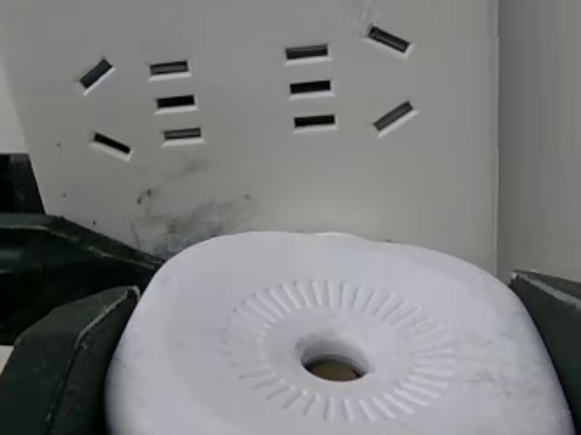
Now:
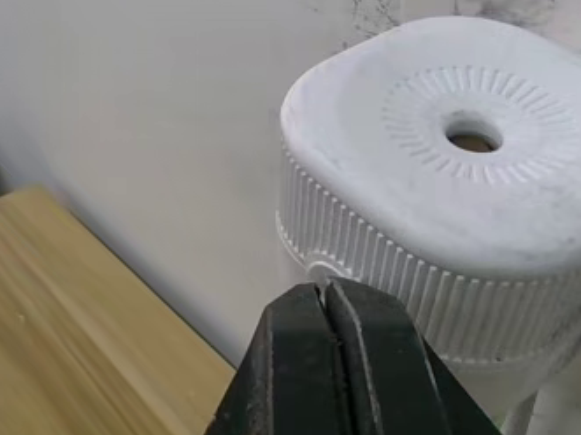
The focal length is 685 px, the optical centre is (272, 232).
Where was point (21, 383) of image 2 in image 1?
out of view
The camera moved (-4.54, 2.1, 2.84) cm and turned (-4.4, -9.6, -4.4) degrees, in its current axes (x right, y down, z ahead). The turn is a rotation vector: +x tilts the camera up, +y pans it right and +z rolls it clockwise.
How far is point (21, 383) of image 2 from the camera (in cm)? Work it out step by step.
Same point in image 1: out of view, so can't triangulate
Depth ≈ 43.4 cm
